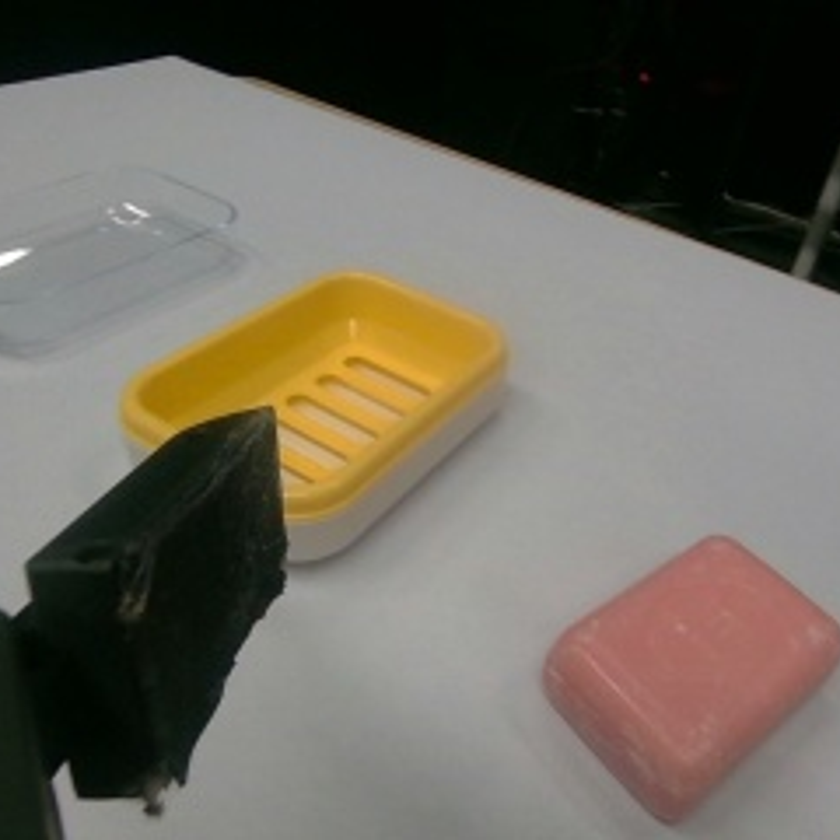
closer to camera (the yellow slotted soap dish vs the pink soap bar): The pink soap bar.
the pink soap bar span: 76 mm.
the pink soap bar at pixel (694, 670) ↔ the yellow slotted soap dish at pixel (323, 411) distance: 169 mm.
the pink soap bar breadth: 52 mm.
